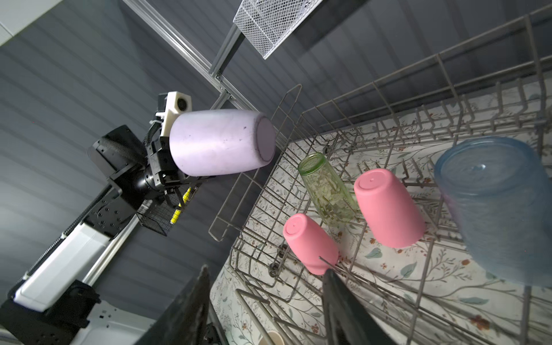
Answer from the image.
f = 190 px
the pink cup near x=389, y=210 along-axis offset from the gripper tips = 16 cm
the pink cup near x=389, y=210 left-right relation to gripper = right
